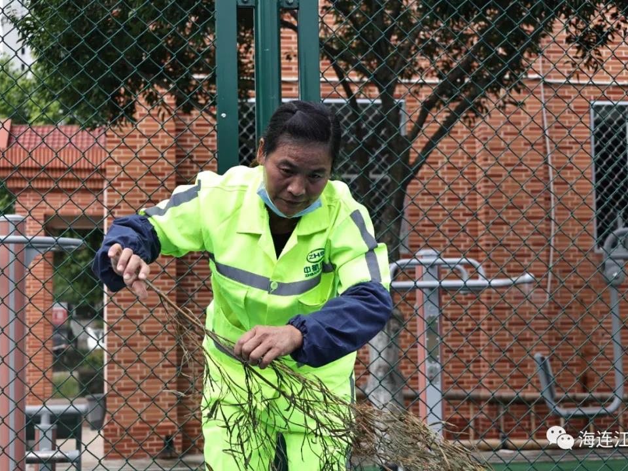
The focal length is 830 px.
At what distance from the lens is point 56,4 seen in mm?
5847

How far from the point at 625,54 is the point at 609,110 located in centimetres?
102

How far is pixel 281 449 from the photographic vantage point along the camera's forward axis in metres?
2.42

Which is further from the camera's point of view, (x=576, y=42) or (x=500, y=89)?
(x=500, y=89)

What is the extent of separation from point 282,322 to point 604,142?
897 cm

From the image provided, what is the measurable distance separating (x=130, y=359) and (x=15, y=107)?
560 cm

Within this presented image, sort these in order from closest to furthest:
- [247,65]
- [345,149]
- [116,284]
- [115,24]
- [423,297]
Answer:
[116,284] → [423,297] → [115,24] → [247,65] → [345,149]

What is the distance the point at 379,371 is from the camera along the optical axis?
8.96m

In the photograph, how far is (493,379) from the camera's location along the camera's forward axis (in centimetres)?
1049

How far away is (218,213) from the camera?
91.4 inches

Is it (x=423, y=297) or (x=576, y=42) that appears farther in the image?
(x=423, y=297)

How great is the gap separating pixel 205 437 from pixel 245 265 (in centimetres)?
50

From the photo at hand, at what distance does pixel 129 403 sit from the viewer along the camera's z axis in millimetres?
9234

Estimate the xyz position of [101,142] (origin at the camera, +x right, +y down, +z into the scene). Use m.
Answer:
(-2.83, -1.24, 10.97)

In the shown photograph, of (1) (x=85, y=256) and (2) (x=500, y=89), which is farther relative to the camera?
(1) (x=85, y=256)

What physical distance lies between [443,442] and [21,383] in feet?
8.37

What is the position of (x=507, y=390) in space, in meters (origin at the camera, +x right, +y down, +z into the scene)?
(2.51, 2.01, 10.77)

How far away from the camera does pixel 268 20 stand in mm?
3017

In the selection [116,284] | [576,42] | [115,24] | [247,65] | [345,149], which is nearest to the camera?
[116,284]

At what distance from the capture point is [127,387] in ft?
30.4

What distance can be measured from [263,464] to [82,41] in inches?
74.2

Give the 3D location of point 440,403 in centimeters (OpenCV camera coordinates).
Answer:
(75, 99, 491)

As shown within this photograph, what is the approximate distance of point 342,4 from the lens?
828 centimetres
